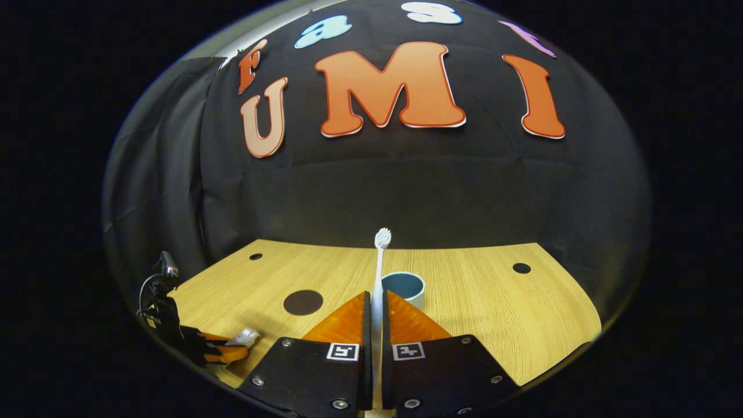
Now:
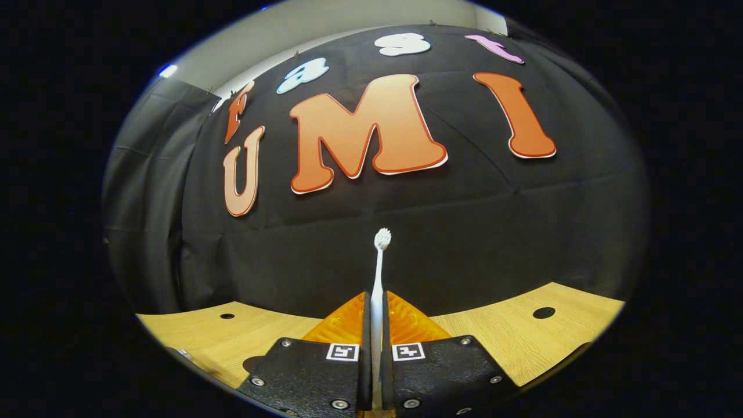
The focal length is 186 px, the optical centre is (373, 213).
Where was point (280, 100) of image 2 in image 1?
[300, 54]
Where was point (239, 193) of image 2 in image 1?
[263, 136]
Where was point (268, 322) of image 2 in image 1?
[295, 255]
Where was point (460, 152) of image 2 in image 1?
[476, 118]
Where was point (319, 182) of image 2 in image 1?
[349, 128]
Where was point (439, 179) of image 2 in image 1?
[455, 137]
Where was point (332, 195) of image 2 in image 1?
[361, 140]
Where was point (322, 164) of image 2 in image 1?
[352, 112]
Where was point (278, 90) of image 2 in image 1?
[296, 45]
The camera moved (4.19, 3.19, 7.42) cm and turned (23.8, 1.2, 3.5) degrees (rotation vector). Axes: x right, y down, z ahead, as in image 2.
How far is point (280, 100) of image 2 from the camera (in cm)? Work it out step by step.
Same point in image 1: (300, 54)
Lens distortion: too large to triangulate
Depth ~ 45.0 cm
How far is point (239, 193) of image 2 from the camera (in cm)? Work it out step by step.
Same point in image 1: (263, 136)
Lens distortion: too large to triangulate
Depth ~ 48.6 cm
